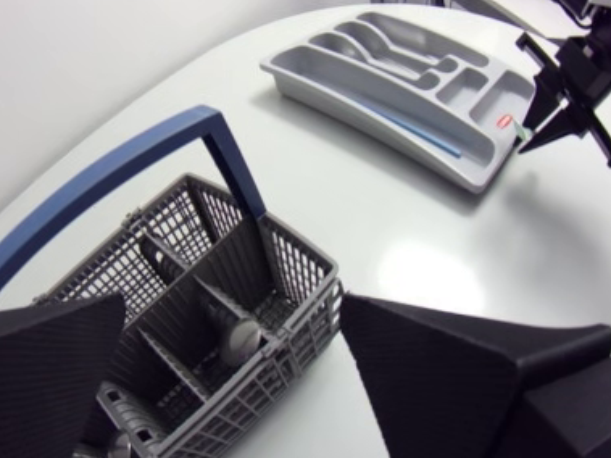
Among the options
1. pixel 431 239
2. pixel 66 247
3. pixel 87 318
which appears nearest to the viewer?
pixel 87 318

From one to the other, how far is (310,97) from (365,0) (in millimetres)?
932

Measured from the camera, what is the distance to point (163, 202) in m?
0.27

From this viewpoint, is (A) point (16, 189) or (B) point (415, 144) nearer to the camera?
(B) point (415, 144)

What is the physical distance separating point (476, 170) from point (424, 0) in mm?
1257

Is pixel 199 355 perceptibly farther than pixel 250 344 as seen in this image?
Yes

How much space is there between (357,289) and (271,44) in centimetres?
54.9

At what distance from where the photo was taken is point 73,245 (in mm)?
394

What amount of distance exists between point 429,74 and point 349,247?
0.29 meters

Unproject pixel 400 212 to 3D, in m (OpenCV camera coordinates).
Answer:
(0.103, -0.017, 0.384)

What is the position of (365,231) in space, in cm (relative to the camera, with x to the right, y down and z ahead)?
(6.2, 0.3, 37.3)

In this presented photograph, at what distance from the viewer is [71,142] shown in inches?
21.12

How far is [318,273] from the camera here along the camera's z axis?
233 millimetres

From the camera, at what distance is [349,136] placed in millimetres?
464

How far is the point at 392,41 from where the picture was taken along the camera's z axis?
1.990ft

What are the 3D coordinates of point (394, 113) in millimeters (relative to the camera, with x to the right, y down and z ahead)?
(127, -156, 479)

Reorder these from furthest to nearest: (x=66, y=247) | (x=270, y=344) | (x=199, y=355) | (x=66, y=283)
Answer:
(x=66, y=247)
(x=199, y=355)
(x=66, y=283)
(x=270, y=344)

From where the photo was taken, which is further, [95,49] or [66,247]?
[95,49]

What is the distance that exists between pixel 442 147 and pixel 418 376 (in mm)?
413

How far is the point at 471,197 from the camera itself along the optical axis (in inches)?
15.22

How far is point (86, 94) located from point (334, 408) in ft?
1.99

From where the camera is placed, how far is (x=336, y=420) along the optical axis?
0.27 metres

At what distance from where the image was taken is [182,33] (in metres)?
0.63
